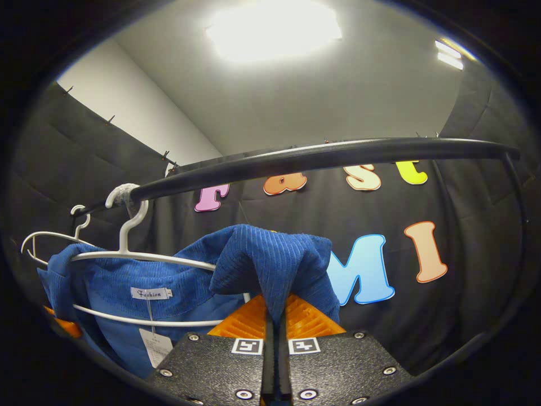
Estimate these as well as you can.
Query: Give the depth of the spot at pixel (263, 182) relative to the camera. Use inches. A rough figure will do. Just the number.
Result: 36
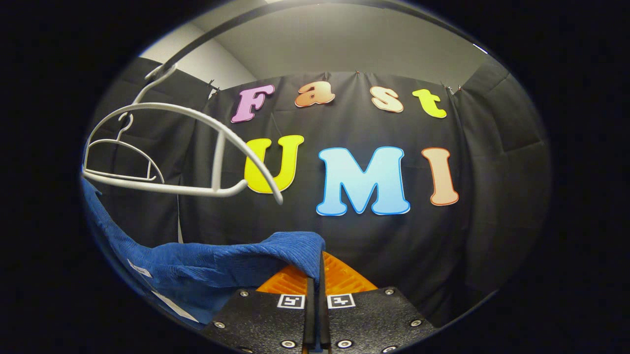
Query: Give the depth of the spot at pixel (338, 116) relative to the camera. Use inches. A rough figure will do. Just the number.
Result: 26
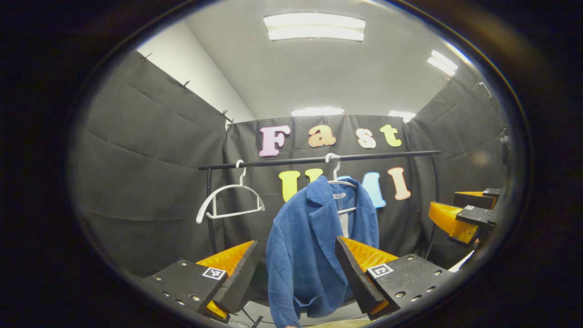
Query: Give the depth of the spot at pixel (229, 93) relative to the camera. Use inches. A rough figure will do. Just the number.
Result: 81
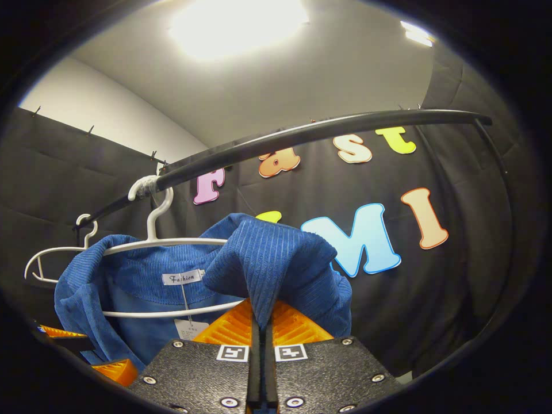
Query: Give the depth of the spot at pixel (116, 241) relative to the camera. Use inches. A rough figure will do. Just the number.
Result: 6
